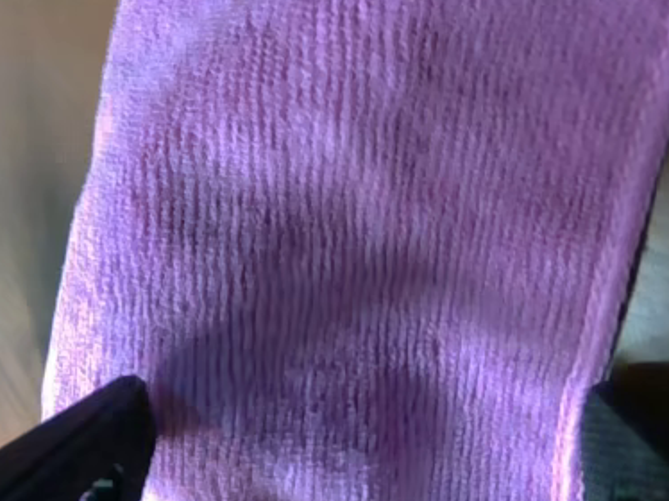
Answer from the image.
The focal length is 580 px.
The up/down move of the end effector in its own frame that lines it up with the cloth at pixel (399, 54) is 0.056 m up.
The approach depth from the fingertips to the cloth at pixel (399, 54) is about 0.020 m.
